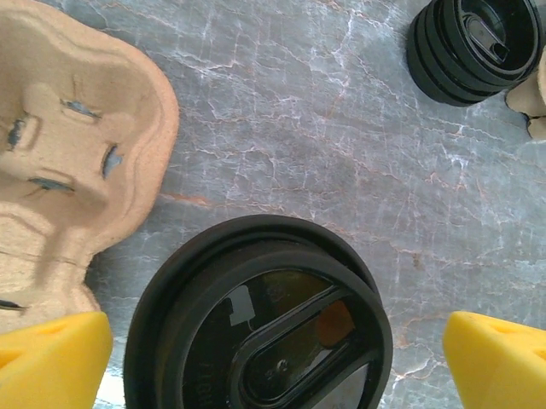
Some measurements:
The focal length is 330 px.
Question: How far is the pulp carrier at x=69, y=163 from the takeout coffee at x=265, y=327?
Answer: 152 millimeters

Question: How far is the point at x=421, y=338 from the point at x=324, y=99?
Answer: 207 millimeters

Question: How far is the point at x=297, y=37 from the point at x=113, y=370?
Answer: 248 millimeters

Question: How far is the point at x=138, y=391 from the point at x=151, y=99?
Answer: 131 millimeters

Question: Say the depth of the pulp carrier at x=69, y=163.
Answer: 184 millimeters

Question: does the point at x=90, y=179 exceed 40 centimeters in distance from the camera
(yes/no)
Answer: No

